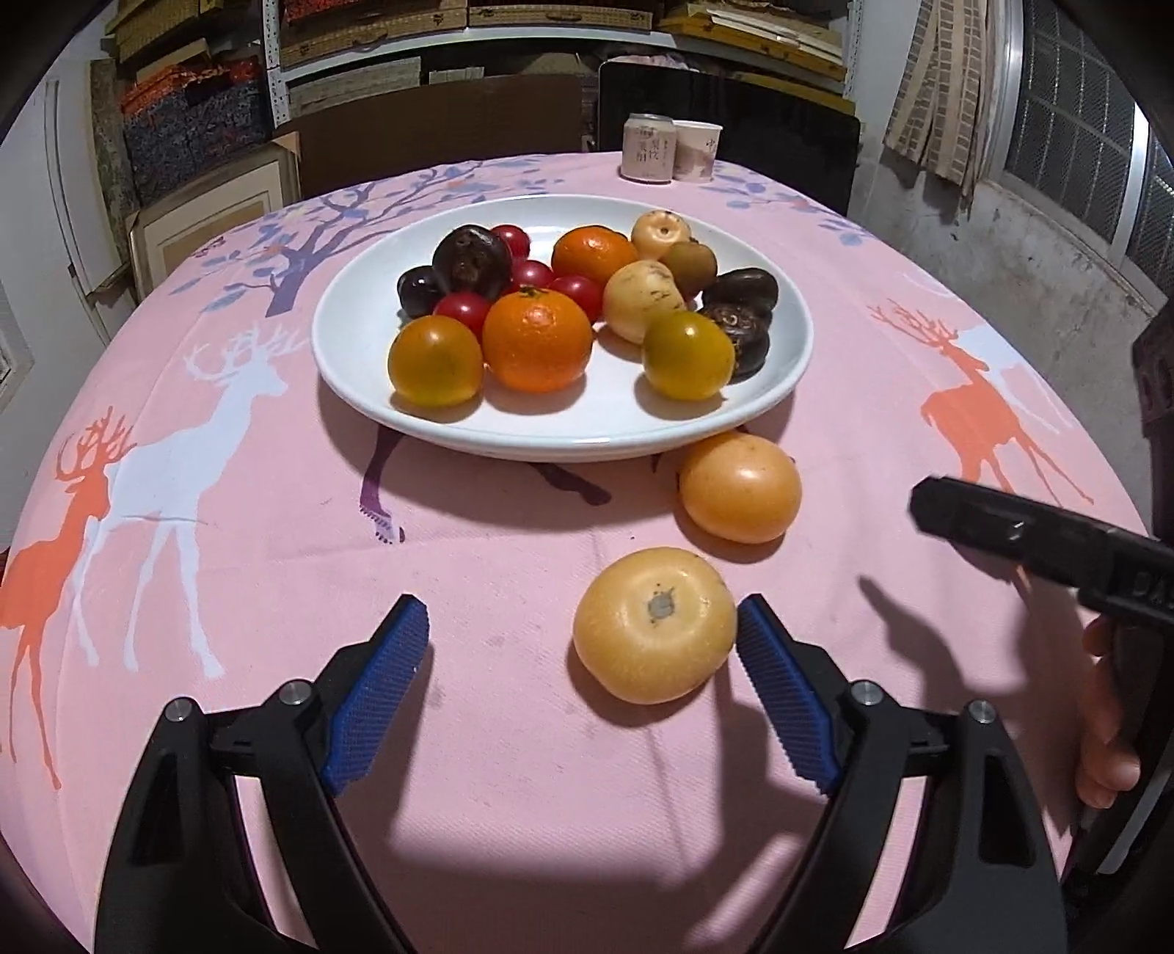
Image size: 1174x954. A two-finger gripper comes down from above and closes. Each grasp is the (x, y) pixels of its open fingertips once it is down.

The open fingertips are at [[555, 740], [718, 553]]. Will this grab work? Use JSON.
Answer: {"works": true}

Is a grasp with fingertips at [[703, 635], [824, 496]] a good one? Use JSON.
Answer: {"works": false, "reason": "finger_hits_object"}

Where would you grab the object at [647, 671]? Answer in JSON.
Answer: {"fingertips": [[555, 588], [741, 686]]}

